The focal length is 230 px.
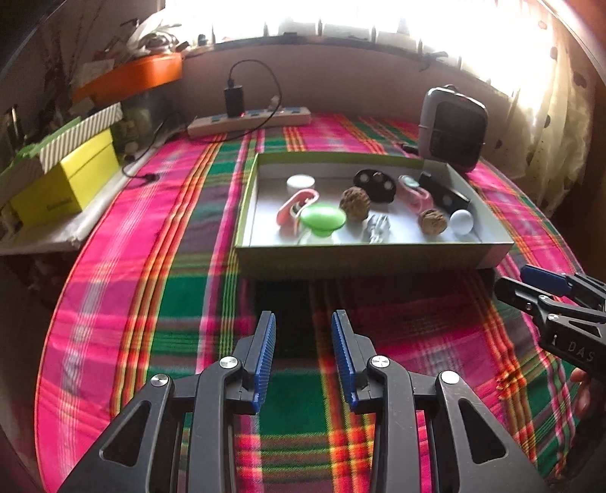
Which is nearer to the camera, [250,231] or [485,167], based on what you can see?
[250,231]

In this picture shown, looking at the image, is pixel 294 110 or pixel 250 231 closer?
pixel 250 231

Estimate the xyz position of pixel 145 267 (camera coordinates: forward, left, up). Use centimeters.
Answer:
(17.4, 14.0, -0.8)

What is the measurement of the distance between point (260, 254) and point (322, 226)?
4.7 centimetres

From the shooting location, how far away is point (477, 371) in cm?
11.6

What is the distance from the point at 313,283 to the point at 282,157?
0.150 m

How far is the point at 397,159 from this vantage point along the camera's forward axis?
9.62 inches

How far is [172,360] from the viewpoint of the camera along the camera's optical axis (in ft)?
0.408

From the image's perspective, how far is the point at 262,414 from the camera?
0.353ft

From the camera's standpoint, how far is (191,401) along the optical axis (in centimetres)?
6.2

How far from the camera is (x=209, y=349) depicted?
5.21 inches

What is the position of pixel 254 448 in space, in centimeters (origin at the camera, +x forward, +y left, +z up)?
(9.3, 2.6, -10.3)

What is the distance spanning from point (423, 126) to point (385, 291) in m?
0.293

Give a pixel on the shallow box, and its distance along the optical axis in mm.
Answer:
(371,256), 150 mm

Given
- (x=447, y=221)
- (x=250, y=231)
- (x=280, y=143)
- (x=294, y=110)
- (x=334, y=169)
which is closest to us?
(x=250, y=231)

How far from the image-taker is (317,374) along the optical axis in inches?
4.90

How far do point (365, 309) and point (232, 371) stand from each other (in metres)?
0.105

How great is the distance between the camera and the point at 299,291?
0.536 ft
